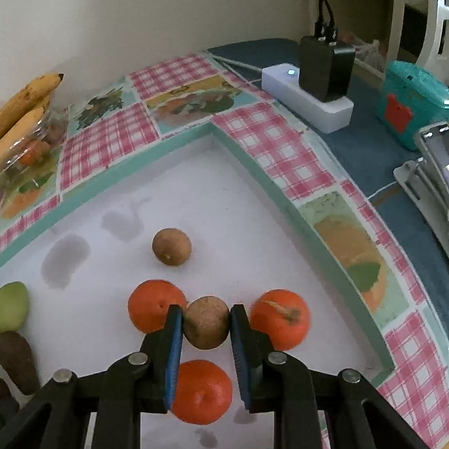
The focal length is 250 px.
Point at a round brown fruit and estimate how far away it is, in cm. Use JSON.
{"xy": [205, 327], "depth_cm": 11.0}
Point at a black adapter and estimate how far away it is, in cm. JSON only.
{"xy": [326, 62], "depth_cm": 15.6}
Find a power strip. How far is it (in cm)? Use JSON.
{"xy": [328, 116], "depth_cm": 19.9}
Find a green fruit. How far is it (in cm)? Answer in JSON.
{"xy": [9, 307], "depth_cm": 16.0}
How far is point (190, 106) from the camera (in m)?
0.26
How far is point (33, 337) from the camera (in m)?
0.17
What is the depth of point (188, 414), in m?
0.11
